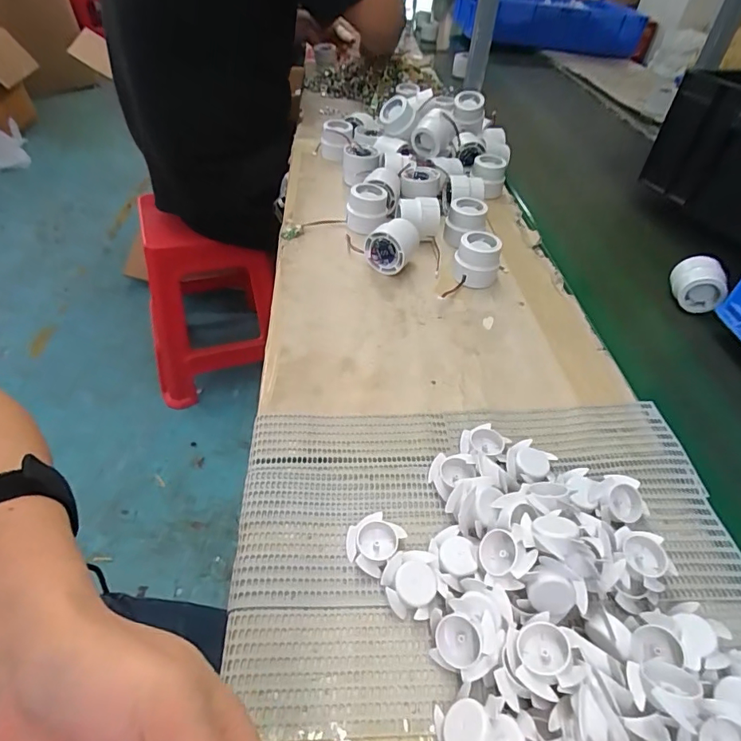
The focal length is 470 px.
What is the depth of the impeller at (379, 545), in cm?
32.4
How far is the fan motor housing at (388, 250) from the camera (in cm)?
57.3
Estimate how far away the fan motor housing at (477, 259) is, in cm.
56.1
